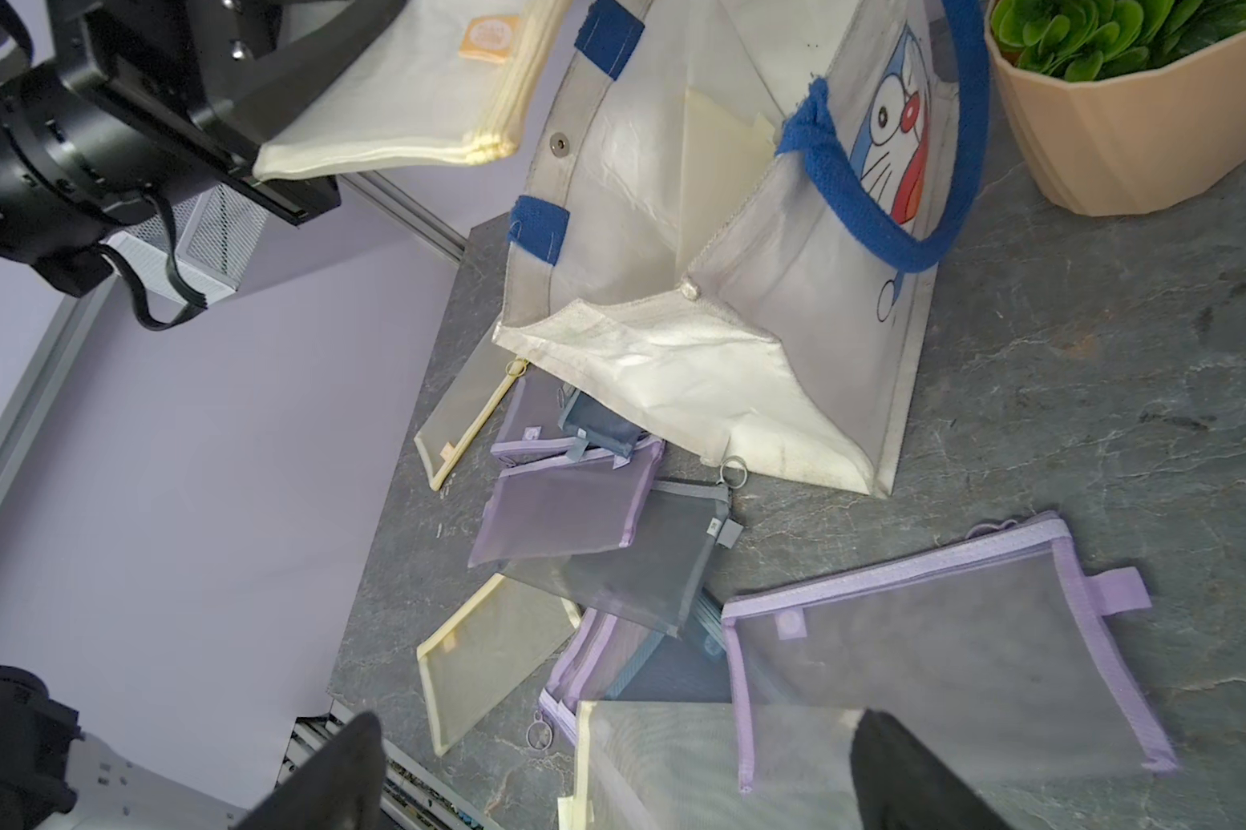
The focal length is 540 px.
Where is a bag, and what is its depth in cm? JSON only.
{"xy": [749, 345], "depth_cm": 26.1}
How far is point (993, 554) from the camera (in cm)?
31.6
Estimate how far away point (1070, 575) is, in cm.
29.0
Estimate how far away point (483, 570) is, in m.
0.606
